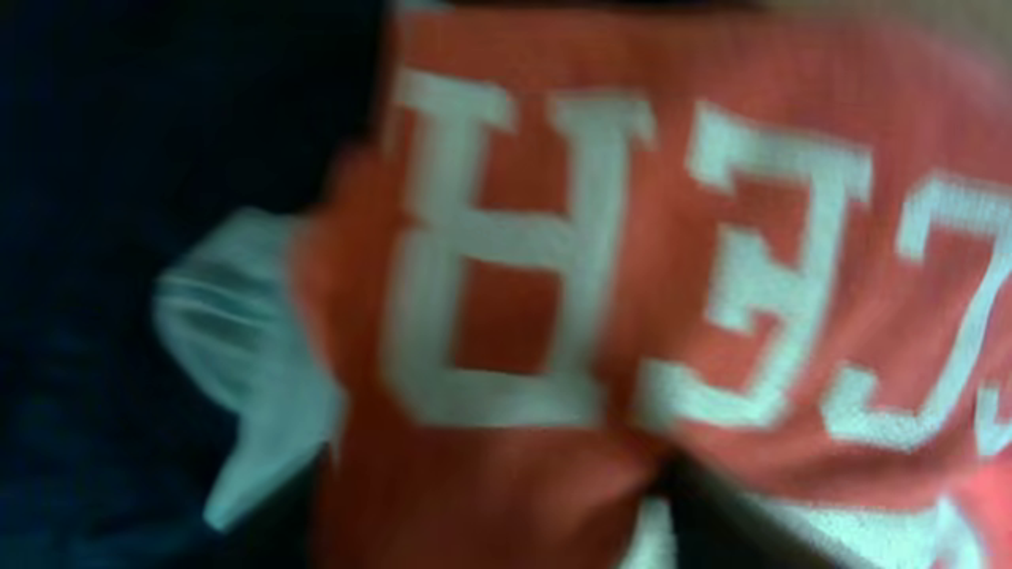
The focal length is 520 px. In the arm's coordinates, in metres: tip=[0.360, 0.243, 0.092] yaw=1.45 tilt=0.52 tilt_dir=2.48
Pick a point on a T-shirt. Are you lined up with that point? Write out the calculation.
T-shirt: at (655, 245)
Going straight down, the gripper lands at: (502, 467)
Offset right in the picture ~ 0.030 m
Offset up in the picture ~ 0.042 m
Picture right, in the arm's axes = (cos(yaw), sin(yaw)) = (cos(1.45), sin(1.45)) = (0.121, 0.993)
Picture up, in the arm's axes = (-sin(yaw), cos(yaw)) = (-0.993, 0.121)
Move = offset right * picture right + offset up * picture up = 0.030 * (0.121, 0.993) + 0.042 * (-0.993, 0.121) = (-0.038, 0.035) m
Target = tip + move = (0.360, 0.243) + (-0.038, 0.035) = (0.322, 0.278) m
Distance to move = sqrt((-0.038)**2 + 0.035**2) = 0.052 m
Lined up (within 0.02 m)? 0.052 >= 0.02, so no
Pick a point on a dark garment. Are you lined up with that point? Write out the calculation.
Dark garment: at (184, 101)
Going straight down, the gripper lands at: (502, 467)
Offset right in the picture ~ -0.072 m
Offset up in the picture ~ 0.082 m
Picture right, in the arm's axes = (cos(yaw), sin(yaw)) = (cos(1.45), sin(1.45)) = (0.121, 0.993)
Picture up, in the arm's axes = (-sin(yaw), cos(yaw)) = (-0.993, 0.121)
Move = offset right * picture right + offset up * picture up = -0.072 * (0.121, 0.993) + 0.082 * (-0.993, 0.121) = (-0.090, -0.062) m
Target = tip + move = (0.360, 0.243) + (-0.090, -0.062) = (0.270, 0.181) m
Distance to move = sqrt((-0.090)**2 + (-0.062)**2) = 0.109 m
Lined up (within 0.02 m)? 0.109 >= 0.02, so no
